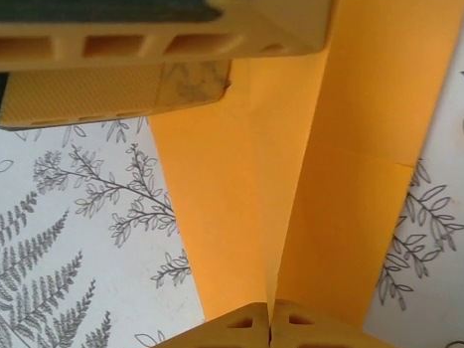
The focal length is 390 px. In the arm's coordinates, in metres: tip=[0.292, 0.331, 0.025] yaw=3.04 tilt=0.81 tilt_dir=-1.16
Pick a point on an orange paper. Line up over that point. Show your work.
Orange paper: at (288, 174)
Going straight down, the gripper lands at: (287, 317)
Gap right in the picture ≈ 0.003 m
Gap up in the picture ≈ 0.037 m
Picture right, in the arm's axes = (cos(yaw), sin(yaw)) = (cos(3.04), sin(3.04)) = (-0.995, 0.101)
Picture up, in the arm's axes = (-sin(yaw), cos(yaw)) = (-0.101, -0.995)
Move = gap right × picture right + gap up × picture up = 0.003 × (-0.995, 0.101) + 0.037 × (-0.101, -0.995) = (-0.007, -0.037) m
New position = tip + move = (0.292, 0.331) + (-0.007, -0.037) = (0.285, 0.294) m
Distance to move = √((-0.007)² + (-0.037)²) = 0.038 m
Lined up before the move (within 0.02 m)? 0.038 ≥ 0.02, so no
